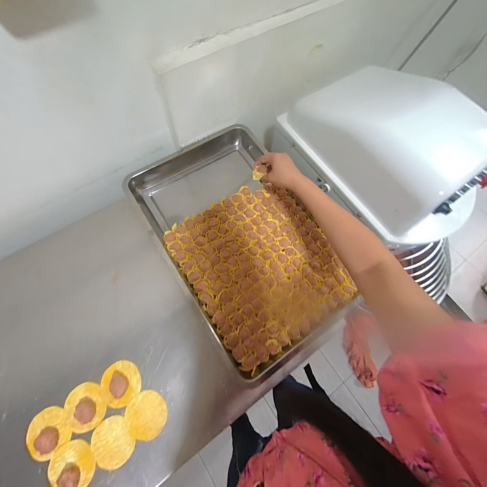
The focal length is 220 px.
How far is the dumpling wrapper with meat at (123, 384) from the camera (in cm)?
46.0
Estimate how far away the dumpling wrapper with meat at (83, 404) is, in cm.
44.1
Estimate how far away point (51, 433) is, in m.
0.426
